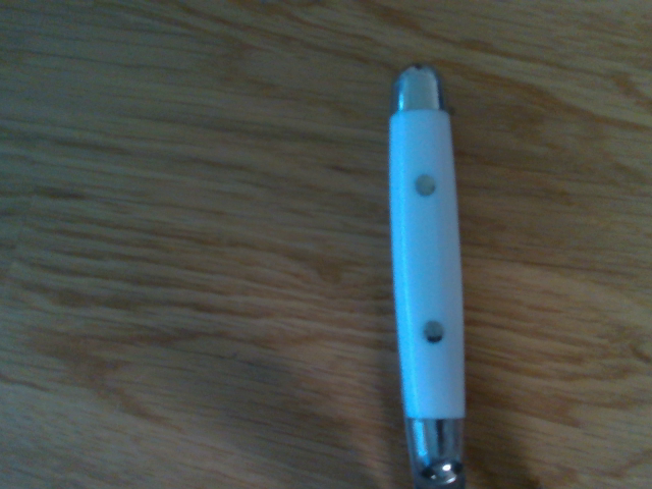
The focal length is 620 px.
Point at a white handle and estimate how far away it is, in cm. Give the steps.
Location: (424, 218)
Edge pixels: (418, 110), (435, 418)
Size in pixels = √((435 - 418)² + (418 - 110)²) = 308 px
Actual size ≈ 7.0 cm
Distance from the camera = focal length × actual size / size in pixels = 620 × 7.0 / 308 = 14.1 cm
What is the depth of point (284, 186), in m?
0.160
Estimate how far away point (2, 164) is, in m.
0.163
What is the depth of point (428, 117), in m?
0.145
